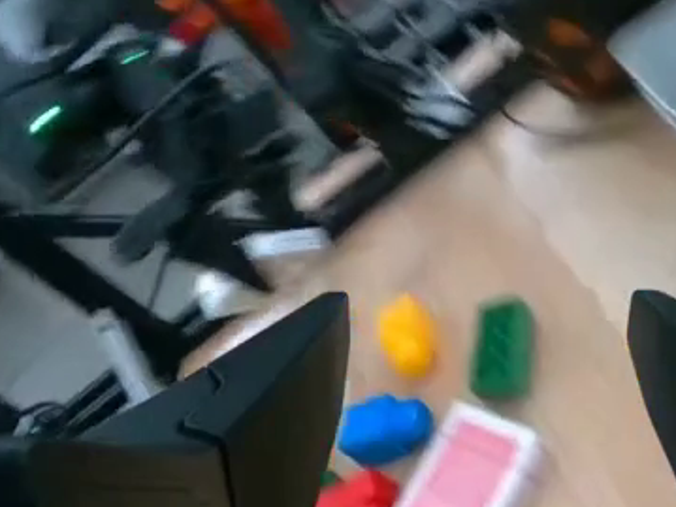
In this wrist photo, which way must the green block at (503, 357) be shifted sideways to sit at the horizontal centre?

left

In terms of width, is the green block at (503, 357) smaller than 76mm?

yep

